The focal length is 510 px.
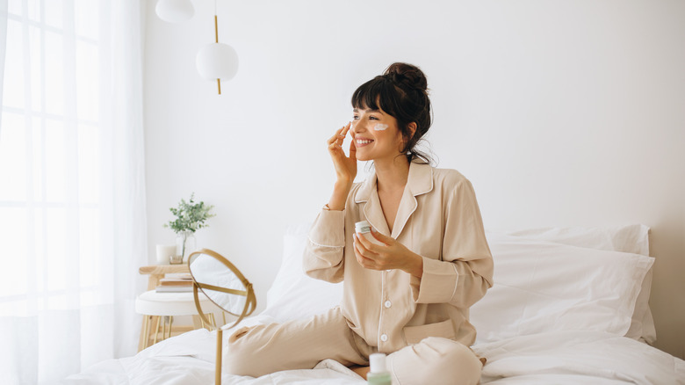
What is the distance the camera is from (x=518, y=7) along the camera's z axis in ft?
7.22

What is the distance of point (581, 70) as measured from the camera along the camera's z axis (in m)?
2.05

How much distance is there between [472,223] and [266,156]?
5.42 ft

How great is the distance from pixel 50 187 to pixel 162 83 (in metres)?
1.00

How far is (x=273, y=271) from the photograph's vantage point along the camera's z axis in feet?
9.28

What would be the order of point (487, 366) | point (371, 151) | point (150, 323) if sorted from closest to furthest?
1. point (487, 366)
2. point (371, 151)
3. point (150, 323)

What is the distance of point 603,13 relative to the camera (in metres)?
2.03

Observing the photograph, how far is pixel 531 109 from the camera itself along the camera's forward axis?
215cm

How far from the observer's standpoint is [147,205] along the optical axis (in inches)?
125

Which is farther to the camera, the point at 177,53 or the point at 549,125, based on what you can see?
the point at 177,53

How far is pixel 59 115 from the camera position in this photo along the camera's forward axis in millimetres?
2543

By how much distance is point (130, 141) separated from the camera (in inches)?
115

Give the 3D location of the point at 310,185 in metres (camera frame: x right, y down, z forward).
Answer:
(-0.17, -0.03, 2.69)

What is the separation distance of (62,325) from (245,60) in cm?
168

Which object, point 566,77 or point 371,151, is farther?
point 566,77

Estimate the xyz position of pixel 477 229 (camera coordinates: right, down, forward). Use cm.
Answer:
(38, 10, 142)

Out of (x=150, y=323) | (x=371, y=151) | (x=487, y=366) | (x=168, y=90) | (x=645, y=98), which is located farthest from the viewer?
(x=168, y=90)

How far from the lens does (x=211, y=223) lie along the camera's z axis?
2998 millimetres

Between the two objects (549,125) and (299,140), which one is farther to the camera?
(299,140)

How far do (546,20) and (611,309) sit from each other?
1202 mm

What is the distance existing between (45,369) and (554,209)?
2.38 m

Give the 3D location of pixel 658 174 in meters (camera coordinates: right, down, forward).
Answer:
(1.19, -0.07, 1.92)

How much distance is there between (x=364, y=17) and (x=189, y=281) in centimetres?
156
